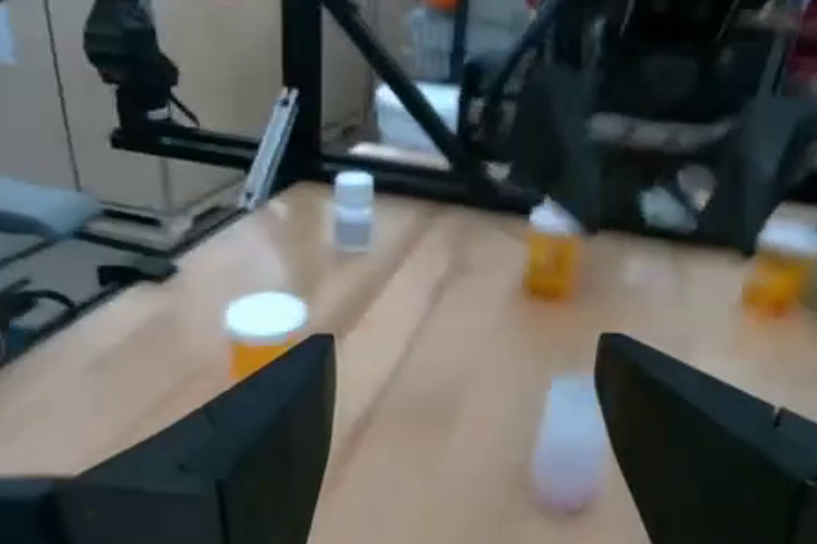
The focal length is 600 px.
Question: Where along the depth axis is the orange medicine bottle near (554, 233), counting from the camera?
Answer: 18.4 in

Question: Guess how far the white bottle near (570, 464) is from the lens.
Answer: 11.2 in

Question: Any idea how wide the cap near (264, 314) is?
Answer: 1.7 in

